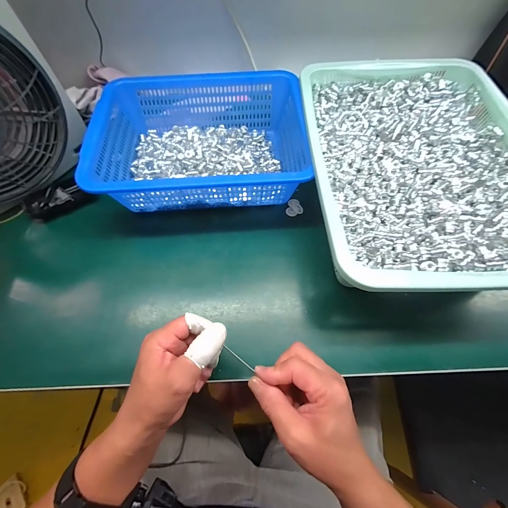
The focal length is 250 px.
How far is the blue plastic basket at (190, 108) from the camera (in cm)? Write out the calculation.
Opposite edges: (79, 153), (309, 141)
Physical size ≈ 40.0 cm
Size in the image = √((309 − 79)² + (153 − 141)²) = 230 px
Distance = focal length × physical size / size in the image = 250 × 40.0 / 230 = 43.5 cm
